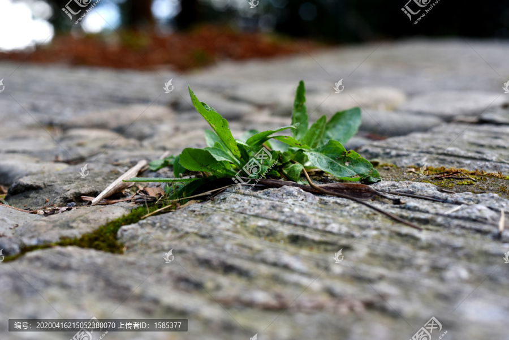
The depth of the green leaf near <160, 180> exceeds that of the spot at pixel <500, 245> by 8.0 cm.
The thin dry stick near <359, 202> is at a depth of 33.3 cm.
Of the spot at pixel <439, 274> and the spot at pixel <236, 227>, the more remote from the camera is the spot at pixel <236, 227>.
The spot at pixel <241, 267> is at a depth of 27.9 cm.
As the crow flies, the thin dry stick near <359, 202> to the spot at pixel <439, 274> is 7.7 cm.
